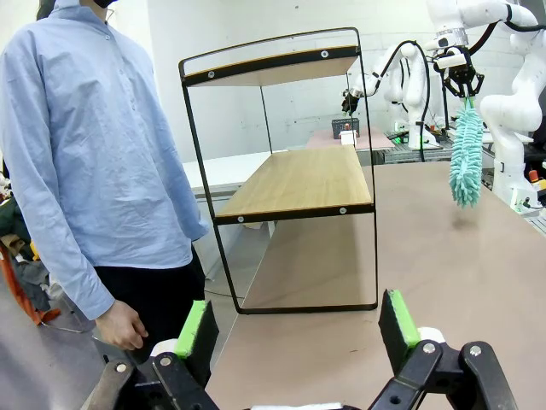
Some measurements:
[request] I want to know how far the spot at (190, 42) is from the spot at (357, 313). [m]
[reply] Approx. 2.50 metres.
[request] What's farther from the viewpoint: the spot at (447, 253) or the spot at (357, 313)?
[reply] The spot at (447, 253).
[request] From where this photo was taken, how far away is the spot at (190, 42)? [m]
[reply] Approx. 2.16 metres.
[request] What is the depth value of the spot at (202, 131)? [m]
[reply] Approx. 2.39 metres.
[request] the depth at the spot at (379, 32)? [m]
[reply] Approx. 2.88 metres.
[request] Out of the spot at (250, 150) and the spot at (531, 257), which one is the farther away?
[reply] The spot at (250, 150).
